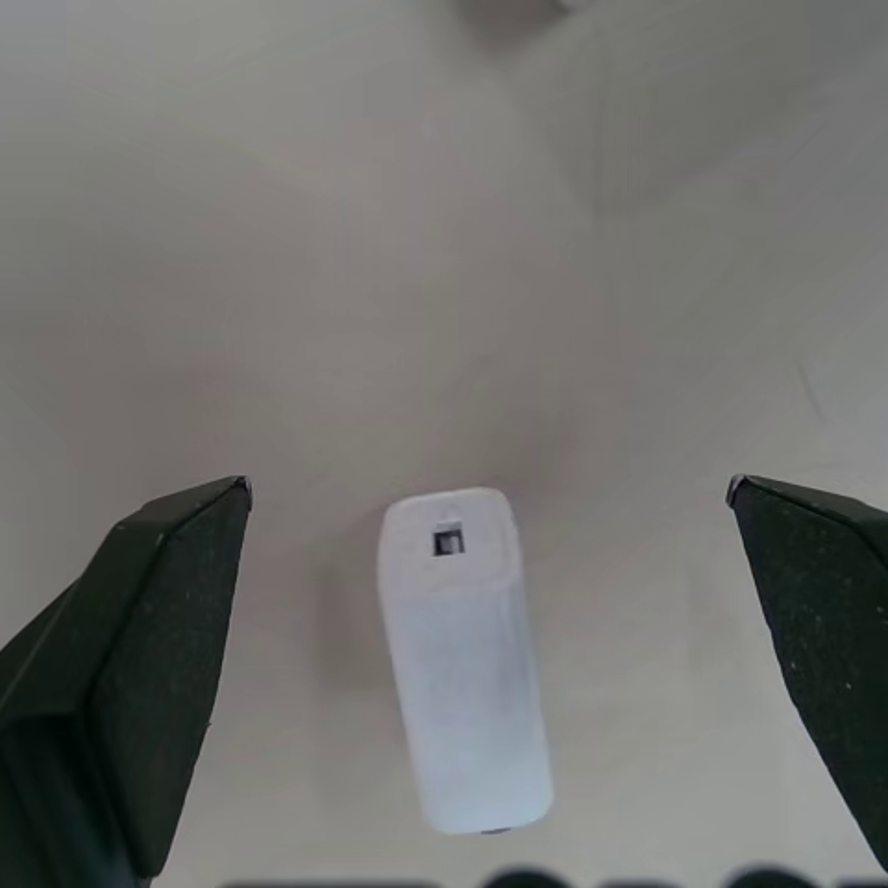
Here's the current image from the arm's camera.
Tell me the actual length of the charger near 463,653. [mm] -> About 56 mm.
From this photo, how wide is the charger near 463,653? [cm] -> 2.2 cm
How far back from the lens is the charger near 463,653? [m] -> Close to 0.112 m.
